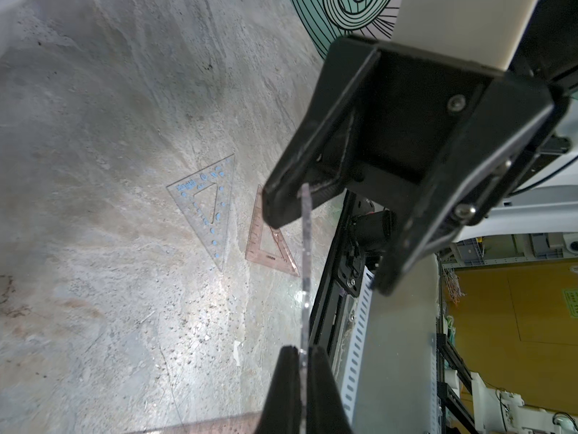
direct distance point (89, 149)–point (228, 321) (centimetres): 17.4
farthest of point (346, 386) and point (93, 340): point (346, 386)
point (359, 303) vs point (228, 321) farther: point (359, 303)
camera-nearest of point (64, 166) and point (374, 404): point (64, 166)
